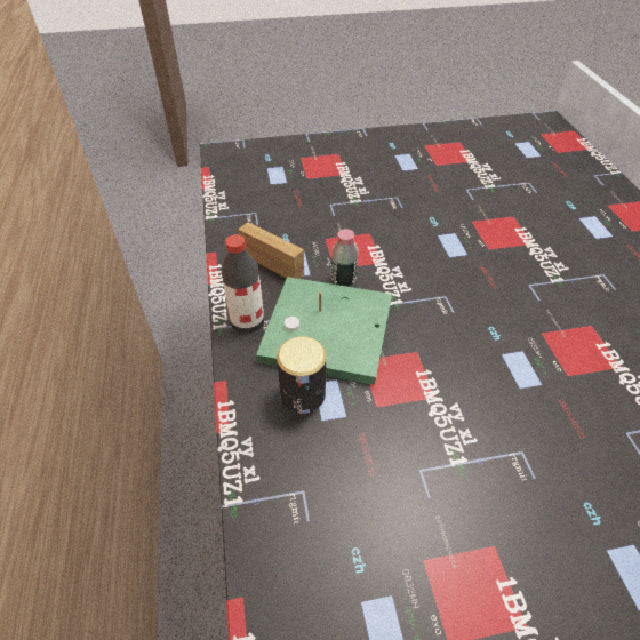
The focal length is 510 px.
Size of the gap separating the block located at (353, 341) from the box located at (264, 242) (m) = 0.009 meters
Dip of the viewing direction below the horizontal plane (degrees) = 48°
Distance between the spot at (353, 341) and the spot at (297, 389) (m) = 0.169 meters
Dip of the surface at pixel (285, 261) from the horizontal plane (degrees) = 89°
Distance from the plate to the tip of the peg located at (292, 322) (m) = 0.010 meters
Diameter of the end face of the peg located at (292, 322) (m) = 0.027 meters
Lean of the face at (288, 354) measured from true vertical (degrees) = 90°
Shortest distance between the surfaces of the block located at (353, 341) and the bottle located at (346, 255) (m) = 0.007 meters
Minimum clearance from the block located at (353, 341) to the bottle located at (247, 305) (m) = 0.016 meters
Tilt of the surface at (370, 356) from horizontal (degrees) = 0°
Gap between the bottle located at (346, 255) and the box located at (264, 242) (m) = 0.057 meters
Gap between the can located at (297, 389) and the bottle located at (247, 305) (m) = 0.128 meters
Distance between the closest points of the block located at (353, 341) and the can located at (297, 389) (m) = 0.010 meters
